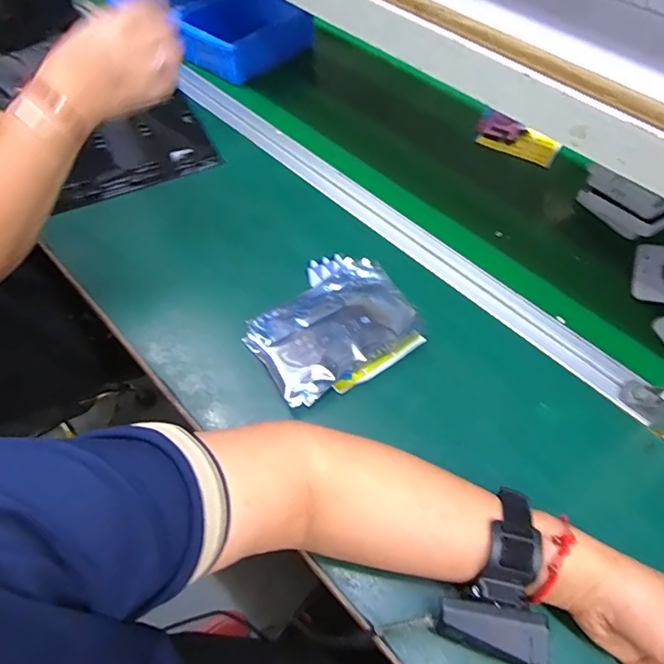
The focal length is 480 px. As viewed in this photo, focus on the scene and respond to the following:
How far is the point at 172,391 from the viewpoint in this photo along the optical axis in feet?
1.47

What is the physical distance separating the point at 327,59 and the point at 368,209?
45.2cm

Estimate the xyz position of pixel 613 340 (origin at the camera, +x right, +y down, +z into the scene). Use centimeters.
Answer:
(33.7, 1.0, 57.4)

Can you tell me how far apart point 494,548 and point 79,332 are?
628mm

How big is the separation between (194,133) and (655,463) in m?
0.68

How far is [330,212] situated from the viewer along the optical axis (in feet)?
1.81

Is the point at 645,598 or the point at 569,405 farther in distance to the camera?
the point at 569,405

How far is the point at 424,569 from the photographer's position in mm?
338

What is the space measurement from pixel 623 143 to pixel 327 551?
0.37 metres

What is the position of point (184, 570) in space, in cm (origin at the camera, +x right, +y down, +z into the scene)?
(-8.0, 13.0, 26.2)

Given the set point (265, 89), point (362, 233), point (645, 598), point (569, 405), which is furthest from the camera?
point (265, 89)

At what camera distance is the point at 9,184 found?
0.40m

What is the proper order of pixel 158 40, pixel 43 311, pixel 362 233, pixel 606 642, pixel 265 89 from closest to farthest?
pixel 606 642 → pixel 158 40 → pixel 362 233 → pixel 43 311 → pixel 265 89

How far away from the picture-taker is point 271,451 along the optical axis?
12.78 inches

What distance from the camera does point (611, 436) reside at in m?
0.46

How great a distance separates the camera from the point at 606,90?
340mm

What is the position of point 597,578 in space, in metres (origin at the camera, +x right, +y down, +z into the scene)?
(0.172, 0.160, 0.312)

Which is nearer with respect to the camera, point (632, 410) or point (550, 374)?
point (632, 410)

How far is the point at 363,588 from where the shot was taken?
35.9cm

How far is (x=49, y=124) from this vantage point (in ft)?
1.36

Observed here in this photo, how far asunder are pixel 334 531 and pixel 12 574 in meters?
0.20

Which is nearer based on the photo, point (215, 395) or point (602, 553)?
point (602, 553)

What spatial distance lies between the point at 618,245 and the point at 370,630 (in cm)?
52.1
